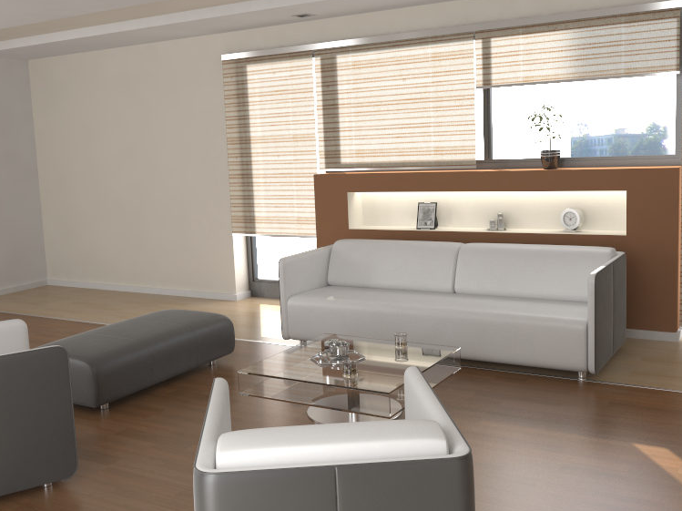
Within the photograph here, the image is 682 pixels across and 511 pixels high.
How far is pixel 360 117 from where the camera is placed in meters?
6.77

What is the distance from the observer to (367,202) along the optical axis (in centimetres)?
704

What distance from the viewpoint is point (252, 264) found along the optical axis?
786 cm

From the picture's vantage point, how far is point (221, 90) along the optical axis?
7470mm

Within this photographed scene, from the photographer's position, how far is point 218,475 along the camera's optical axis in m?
2.10

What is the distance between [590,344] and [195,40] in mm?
4692

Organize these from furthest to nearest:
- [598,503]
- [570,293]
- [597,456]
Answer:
[570,293] > [597,456] > [598,503]

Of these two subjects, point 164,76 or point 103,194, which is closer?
point 164,76

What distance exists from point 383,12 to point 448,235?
74.2 inches

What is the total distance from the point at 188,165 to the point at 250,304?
151 cm

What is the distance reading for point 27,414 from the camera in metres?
3.45

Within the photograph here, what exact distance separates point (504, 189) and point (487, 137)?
0.56 meters

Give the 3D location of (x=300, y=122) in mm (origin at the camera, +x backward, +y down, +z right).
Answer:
(-7071, -1169, -361)

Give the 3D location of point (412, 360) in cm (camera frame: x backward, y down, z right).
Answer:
(-438, 56, 39)

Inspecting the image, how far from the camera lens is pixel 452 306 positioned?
530cm

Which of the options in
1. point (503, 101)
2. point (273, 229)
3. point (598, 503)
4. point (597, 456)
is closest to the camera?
point (598, 503)

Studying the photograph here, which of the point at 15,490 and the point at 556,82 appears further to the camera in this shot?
the point at 556,82

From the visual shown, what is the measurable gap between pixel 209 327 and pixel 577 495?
9.01 feet

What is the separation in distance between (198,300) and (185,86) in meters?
2.06

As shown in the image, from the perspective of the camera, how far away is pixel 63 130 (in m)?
8.61

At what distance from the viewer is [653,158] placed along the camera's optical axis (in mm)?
5907

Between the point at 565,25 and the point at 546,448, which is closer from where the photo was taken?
the point at 546,448

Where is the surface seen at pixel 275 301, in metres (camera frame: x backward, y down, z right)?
(-7.64, 0.43, -0.62)
